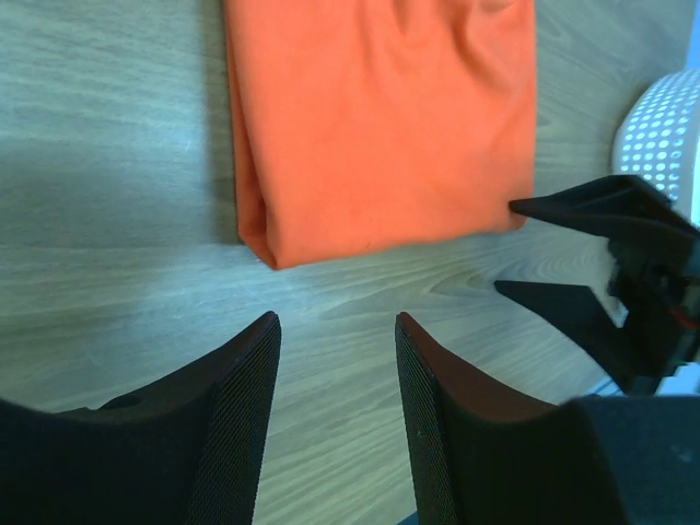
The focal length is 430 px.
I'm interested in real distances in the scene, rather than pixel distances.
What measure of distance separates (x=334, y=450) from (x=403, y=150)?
0.18 meters

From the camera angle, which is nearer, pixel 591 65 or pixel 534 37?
pixel 534 37

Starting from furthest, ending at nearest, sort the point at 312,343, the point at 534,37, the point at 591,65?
the point at 591,65 > the point at 534,37 > the point at 312,343

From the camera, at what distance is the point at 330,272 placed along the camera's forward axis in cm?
23.7

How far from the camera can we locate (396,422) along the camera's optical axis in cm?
30.3

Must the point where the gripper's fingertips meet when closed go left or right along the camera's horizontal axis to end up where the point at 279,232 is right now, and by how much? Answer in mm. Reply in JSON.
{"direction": "left", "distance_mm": 24}

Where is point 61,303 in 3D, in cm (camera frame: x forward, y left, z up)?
(15.2, 10.5, -1.3)

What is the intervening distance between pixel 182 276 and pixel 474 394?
0.463 feet

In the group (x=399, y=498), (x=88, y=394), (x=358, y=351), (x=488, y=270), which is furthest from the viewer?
(x=488, y=270)

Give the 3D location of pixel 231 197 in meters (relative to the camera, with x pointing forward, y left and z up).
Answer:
(0.189, 0.054, 0.032)

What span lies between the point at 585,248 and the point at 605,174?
0.09m

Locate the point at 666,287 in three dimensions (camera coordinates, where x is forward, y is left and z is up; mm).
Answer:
(261, -193, -11)

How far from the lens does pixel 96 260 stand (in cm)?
15.8

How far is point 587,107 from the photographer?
1.415 feet

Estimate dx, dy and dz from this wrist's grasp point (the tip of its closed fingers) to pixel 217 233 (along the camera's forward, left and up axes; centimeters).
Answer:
(3.8, 5.4, 3.2)

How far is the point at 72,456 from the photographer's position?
0.152 ft

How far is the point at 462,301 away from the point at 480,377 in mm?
251

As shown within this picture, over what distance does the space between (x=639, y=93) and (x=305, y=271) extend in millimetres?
536

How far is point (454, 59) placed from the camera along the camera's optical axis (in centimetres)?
24.8

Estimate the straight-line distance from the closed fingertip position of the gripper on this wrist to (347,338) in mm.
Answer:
108

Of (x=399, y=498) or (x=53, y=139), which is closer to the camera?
(x=53, y=139)

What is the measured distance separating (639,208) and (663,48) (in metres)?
0.45

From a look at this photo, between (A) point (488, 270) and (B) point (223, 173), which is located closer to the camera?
(B) point (223, 173)

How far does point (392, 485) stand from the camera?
0.31 m

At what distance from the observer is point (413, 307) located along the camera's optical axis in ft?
0.96

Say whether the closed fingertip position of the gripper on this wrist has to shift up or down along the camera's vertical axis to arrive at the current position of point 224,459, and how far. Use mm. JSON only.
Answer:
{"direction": "down", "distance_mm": 23}

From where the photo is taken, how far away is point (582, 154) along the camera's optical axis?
441 millimetres
